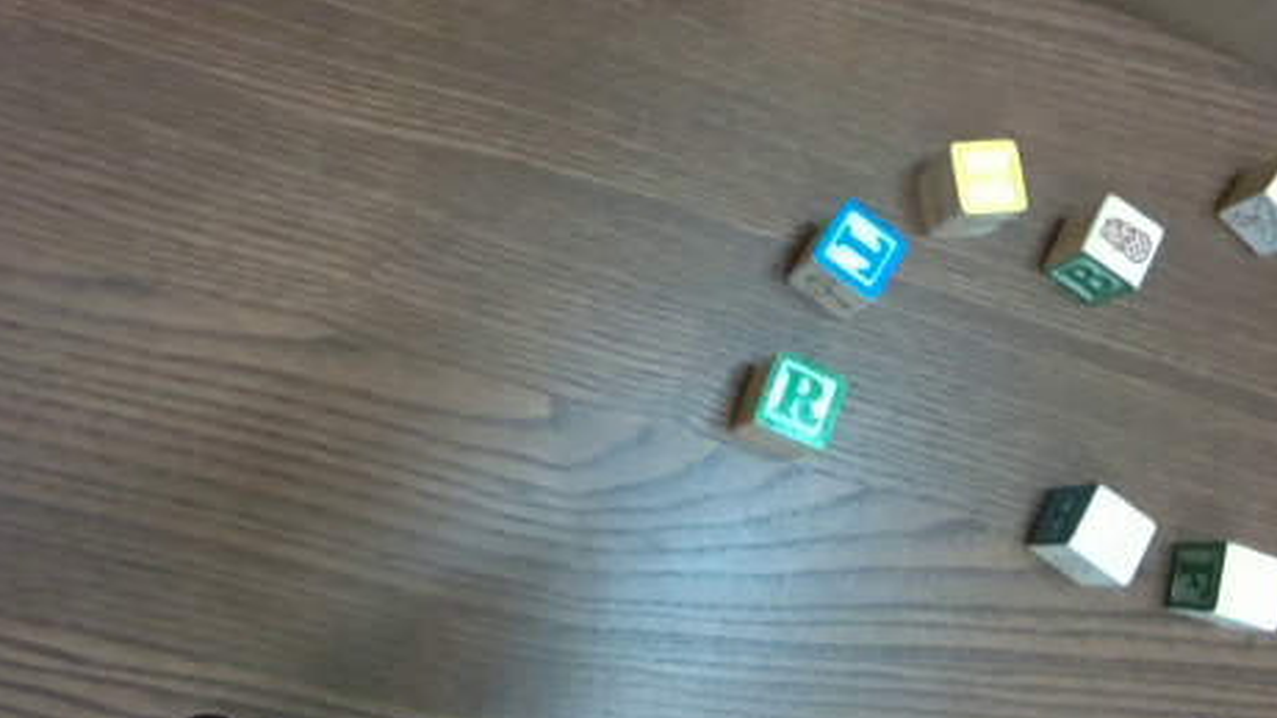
Determine whether the blue-lettered cube at (857, 253) is narrower than 8 cm. yes
Set the gripper width for the yellow cube at (973, 176): how wide is it? No need to be exact. 4 cm wide.
Can you tell how far the blue-lettered cube at (857, 253) is from the camera? No need to be exact. Estimated at 34 cm.
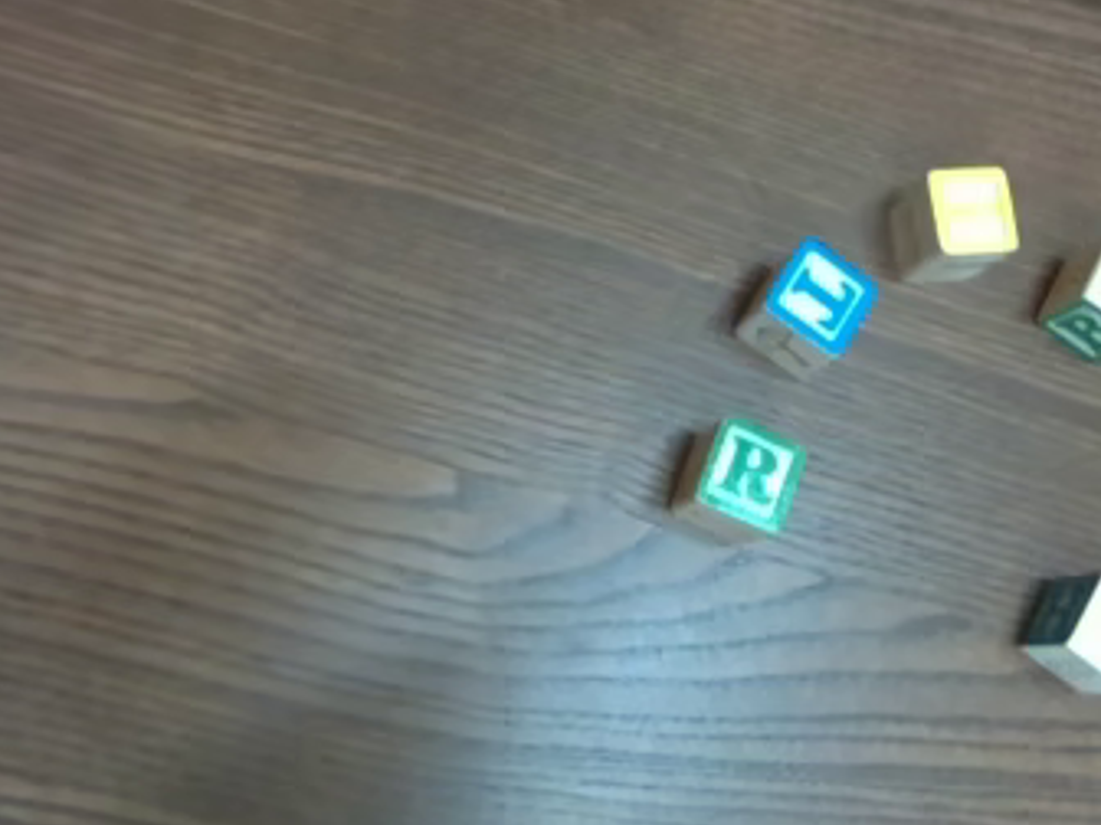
Can you tell how far the blue-lettered cube at (801, 322) is from the camera? No need to be exact. Estimated at 34 cm.
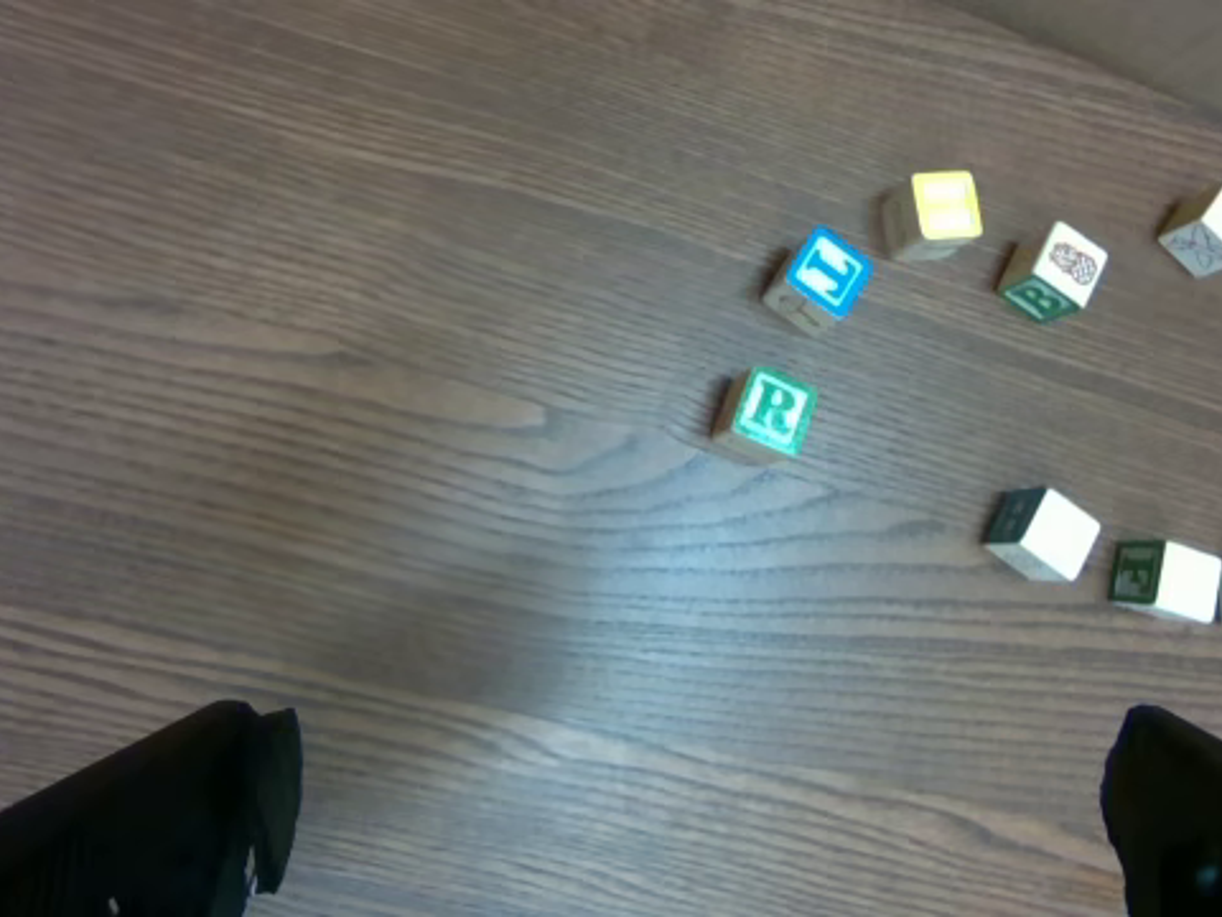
Can you tell how far the green-edged cube at (762, 421) is from the camera? No need to be exact. Estimated at 33 cm.
